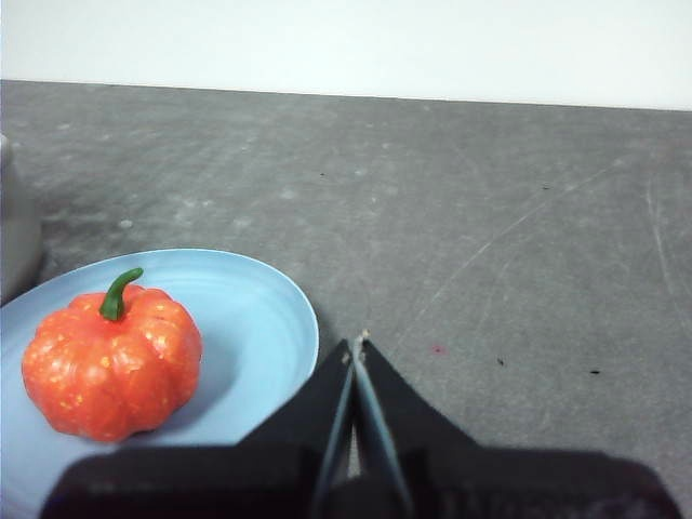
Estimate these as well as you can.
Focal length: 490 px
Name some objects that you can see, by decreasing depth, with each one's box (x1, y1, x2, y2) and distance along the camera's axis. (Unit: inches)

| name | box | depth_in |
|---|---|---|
| gray pot | [0, 135, 42, 304] | 12.2 |
| blue plate | [0, 250, 318, 519] | 12.2 |
| orange toy pumpkin | [22, 268, 202, 441] | 8.6 |

